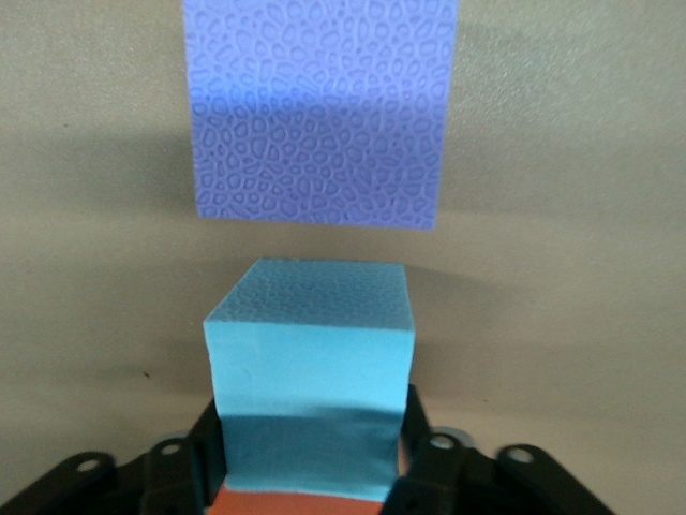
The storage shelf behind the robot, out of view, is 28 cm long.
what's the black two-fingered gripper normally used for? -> It's used for grasping and moving objects.
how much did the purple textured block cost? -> Can't tell its price from the photo.
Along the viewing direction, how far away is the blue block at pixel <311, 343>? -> 12.0 cm
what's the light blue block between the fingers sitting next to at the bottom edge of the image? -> something orange, just below it
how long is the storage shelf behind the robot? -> The storage shelf is 28 cm long.
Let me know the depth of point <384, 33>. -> 8.5 cm
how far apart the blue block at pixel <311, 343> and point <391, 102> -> 6.9 cm
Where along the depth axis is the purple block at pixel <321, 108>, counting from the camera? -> 9.0 cm
